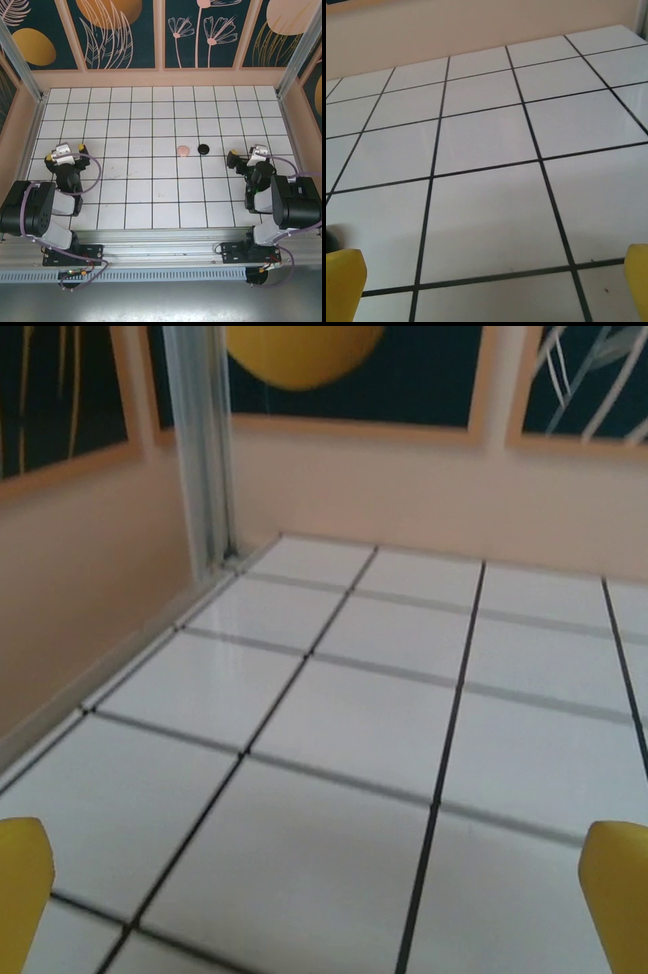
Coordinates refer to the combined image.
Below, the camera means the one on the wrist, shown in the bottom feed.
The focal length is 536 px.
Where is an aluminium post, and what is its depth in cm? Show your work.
Position in the image: (199, 448)
Endpoints: (178, 453), (229, 447)
Size in pixels = sqrt((229 - 178)^2 + (453 - 447)^2) = 51 px
Physical size ≈ 5.0 cm
Distance from the camera = focal length * physical size / size in pixels = 536 * 5.0 / 51 = 52.5 cm
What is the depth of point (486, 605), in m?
0.42
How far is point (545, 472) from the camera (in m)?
0.43
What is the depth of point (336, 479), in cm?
49.7
